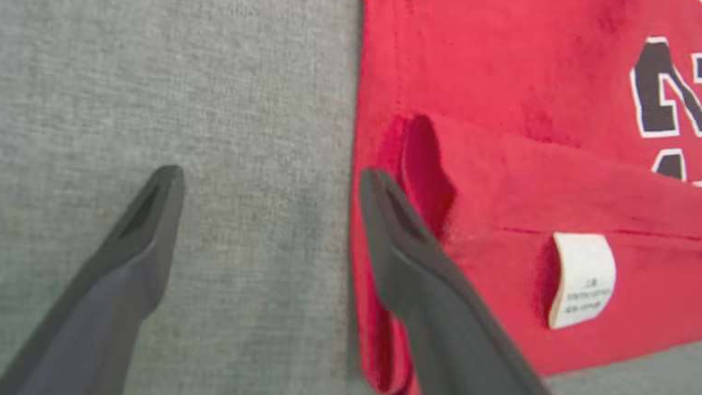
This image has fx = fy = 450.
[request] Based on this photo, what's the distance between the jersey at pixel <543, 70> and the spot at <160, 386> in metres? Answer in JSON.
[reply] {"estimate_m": 0.162}
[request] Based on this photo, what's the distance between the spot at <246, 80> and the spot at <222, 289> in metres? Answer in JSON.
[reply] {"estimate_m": 0.056}
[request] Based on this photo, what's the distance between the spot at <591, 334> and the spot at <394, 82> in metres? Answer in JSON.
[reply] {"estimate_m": 0.122}
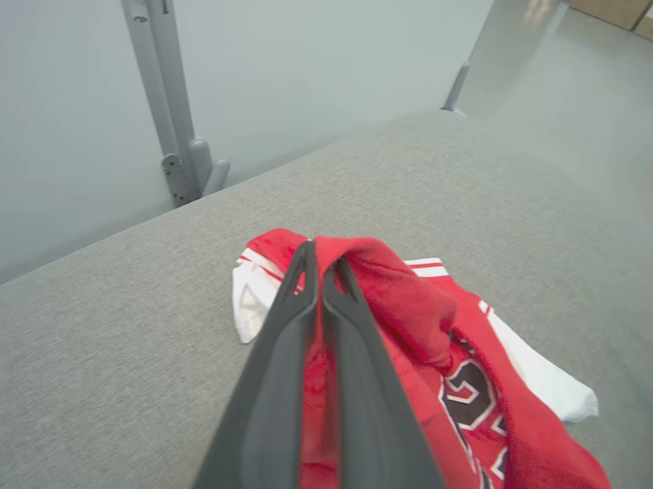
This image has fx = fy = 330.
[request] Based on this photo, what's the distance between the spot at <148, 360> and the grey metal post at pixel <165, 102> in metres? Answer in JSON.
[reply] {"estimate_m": 0.466}
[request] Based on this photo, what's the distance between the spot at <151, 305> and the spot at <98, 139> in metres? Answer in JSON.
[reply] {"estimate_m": 0.372}
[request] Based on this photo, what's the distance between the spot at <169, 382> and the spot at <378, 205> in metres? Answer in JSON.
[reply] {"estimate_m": 0.287}
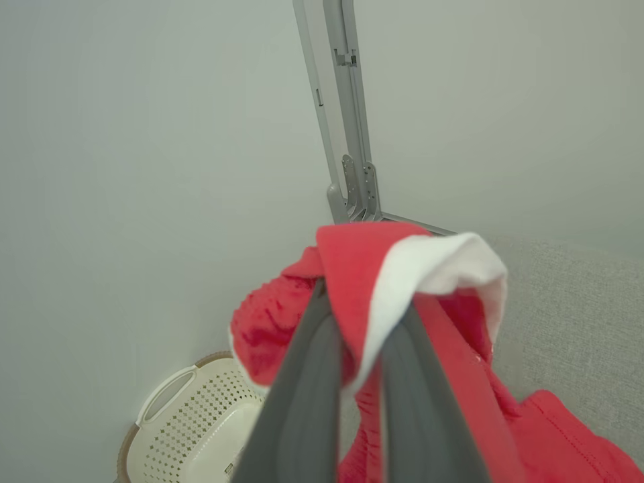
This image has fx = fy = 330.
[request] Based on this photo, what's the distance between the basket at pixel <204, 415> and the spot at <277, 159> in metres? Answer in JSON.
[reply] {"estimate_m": 0.487}
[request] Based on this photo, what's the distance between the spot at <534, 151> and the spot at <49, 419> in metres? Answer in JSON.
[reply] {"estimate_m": 0.865}
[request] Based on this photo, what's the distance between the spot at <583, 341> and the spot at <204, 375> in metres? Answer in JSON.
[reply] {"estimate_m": 0.566}
